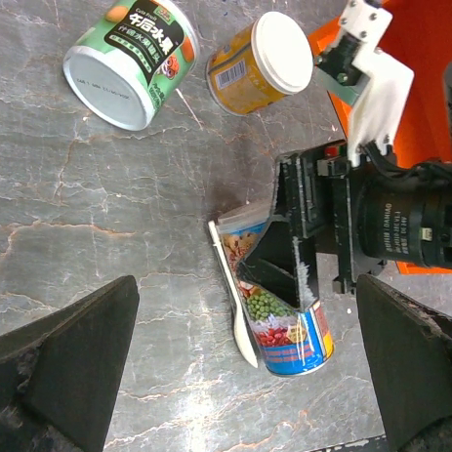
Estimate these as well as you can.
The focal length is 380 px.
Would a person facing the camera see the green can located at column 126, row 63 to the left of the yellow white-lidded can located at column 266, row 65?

no

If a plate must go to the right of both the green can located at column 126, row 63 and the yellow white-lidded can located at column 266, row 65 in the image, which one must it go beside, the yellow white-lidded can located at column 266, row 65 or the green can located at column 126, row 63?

the yellow white-lidded can

